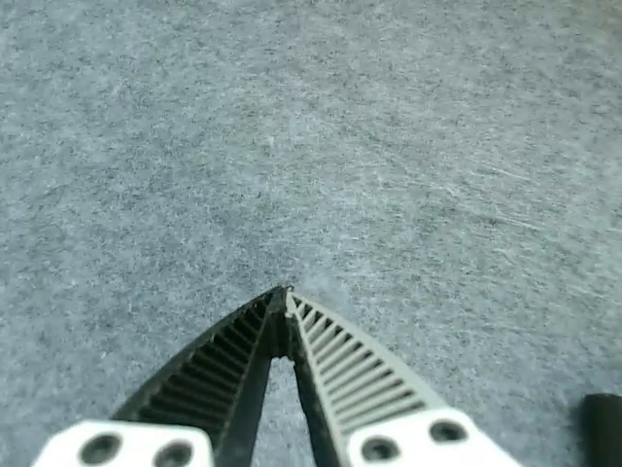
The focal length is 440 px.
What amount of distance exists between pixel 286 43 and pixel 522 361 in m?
0.195

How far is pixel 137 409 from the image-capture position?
0.082 m

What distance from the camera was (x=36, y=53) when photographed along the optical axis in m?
0.244

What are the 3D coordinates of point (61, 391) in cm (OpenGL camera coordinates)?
(-9.6, -6.0, -16.9)

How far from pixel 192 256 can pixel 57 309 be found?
0.058 meters

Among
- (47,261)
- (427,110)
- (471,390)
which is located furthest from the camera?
(427,110)

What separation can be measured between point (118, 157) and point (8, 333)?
0.090m

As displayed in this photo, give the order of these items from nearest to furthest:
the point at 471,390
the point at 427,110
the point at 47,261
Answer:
the point at 471,390 < the point at 47,261 < the point at 427,110

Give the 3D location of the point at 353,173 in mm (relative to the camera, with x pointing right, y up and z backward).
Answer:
(19, 29, -208)

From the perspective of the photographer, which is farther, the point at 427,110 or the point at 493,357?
the point at 427,110

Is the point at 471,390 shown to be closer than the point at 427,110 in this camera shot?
Yes

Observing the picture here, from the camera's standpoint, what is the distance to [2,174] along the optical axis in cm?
21.1

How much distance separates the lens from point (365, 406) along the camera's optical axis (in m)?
0.085

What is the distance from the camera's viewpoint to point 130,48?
0.243m

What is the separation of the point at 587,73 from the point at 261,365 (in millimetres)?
229

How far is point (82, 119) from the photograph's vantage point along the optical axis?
0.734 feet

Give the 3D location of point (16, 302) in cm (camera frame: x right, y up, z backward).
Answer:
(-12.4, -2.8, -18.4)

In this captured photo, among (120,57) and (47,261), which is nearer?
(47,261)

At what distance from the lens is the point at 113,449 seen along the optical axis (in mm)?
72

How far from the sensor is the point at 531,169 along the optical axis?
207 millimetres

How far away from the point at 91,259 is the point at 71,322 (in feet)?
0.091

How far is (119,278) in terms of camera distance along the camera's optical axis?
18.8 centimetres

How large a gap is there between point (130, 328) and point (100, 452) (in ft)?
0.378
